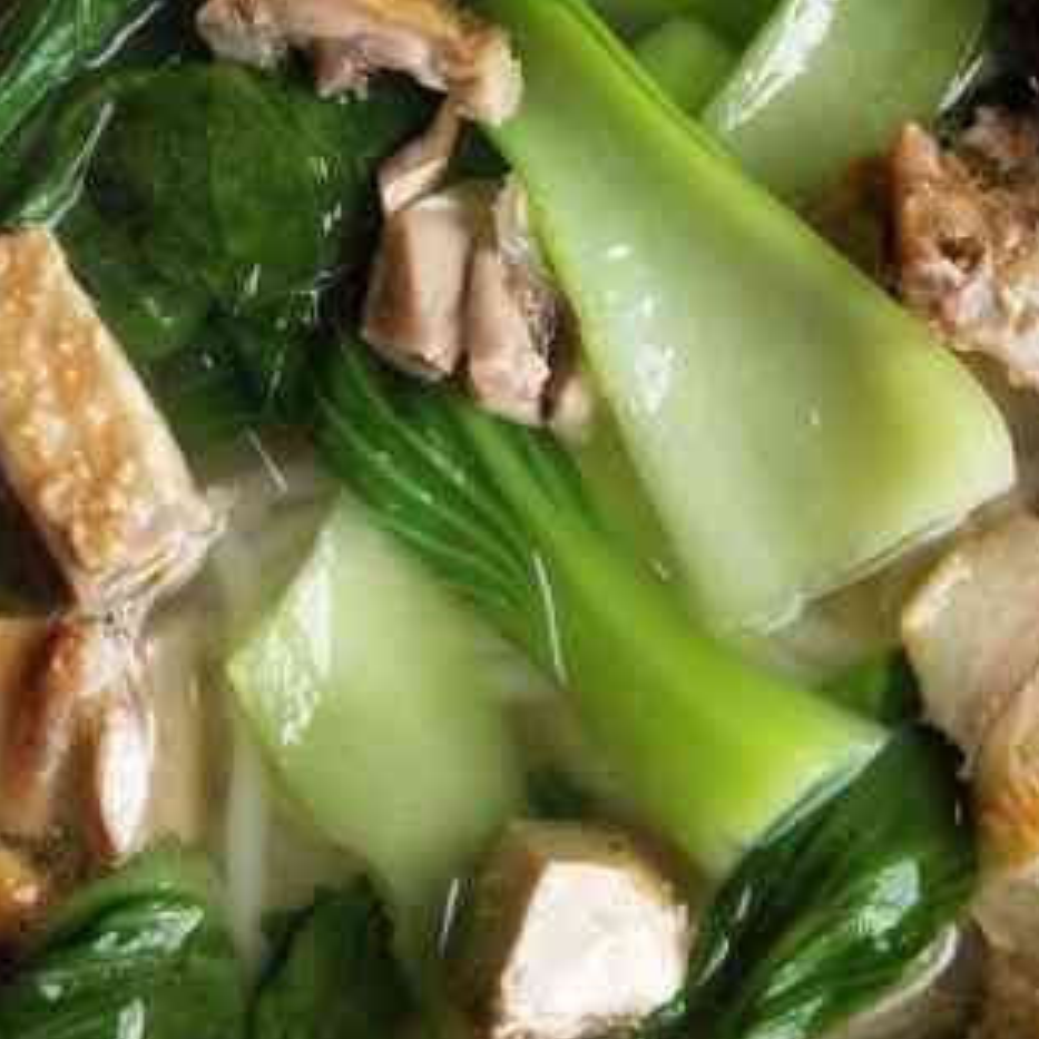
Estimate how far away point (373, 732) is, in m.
0.21
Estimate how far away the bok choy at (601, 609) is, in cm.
21.5
